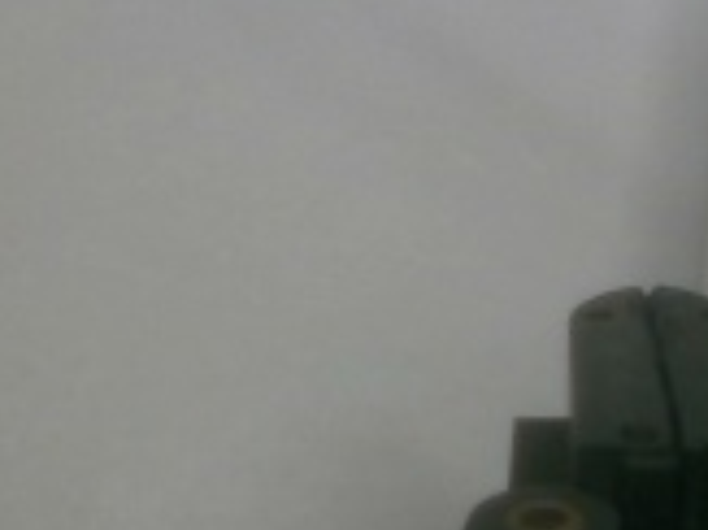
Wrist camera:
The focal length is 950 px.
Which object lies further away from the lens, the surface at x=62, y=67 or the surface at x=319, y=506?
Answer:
The surface at x=62, y=67 is the farther one.
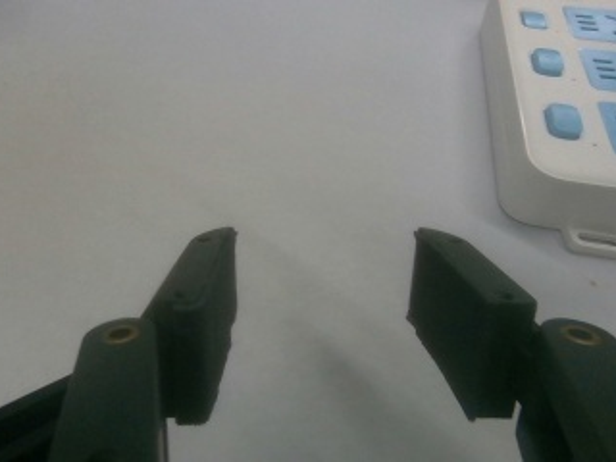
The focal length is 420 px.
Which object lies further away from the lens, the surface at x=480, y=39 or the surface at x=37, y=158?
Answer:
The surface at x=480, y=39 is the farther one.
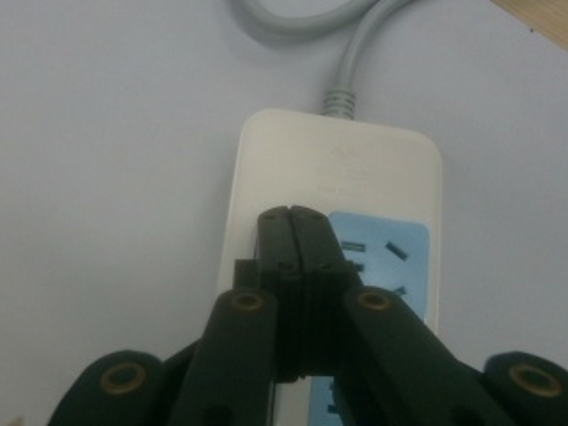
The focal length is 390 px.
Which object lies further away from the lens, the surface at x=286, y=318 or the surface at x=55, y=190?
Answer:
The surface at x=55, y=190 is the farther one.
